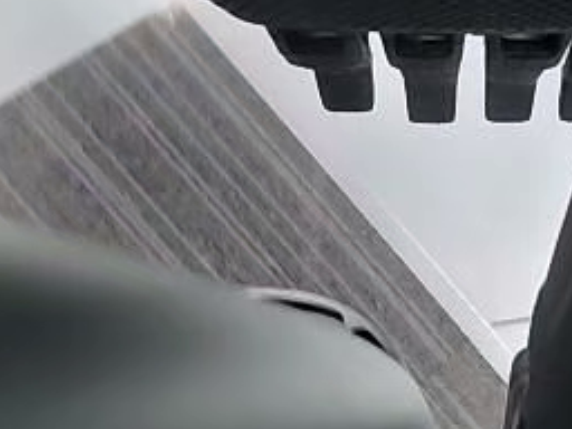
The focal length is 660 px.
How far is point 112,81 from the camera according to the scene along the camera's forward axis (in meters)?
0.742

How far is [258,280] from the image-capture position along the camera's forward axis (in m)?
0.706

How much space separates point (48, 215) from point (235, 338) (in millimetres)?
636

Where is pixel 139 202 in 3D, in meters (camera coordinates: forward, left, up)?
(0.729, 0.138, 0.013)

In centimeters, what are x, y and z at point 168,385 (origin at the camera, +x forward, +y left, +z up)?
(9.0, 1.3, -2.1)

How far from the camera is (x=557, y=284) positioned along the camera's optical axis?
6.4 centimetres

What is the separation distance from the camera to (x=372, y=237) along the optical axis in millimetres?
698

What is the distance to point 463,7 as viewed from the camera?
0.068 meters

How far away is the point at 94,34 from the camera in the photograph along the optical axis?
67.9 cm

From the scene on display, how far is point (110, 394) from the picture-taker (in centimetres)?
8.3

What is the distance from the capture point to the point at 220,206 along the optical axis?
2.360ft

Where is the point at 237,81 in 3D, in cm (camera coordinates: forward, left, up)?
(73.2, 4.7, 14.0)

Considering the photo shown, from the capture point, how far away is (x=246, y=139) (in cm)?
72.3

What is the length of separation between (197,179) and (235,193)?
1.56 inches
